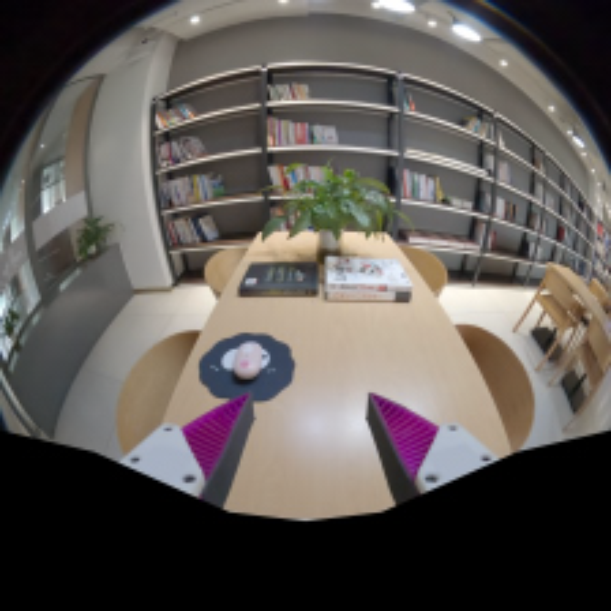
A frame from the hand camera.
> Is pixel (189,279) nearer to the camera than pixel (274,369), or the other way round? Tell me briefly.
Pixel (274,369), I think.
> Is pixel (167,156) nearer to the camera than pixel (271,238), or the other way round? Tell me briefly.
Pixel (271,238), I think.
> Is pixel (170,372) nearer to the camera than pixel (132,214), or the other way round? Tell me briefly.
Pixel (170,372), I think.
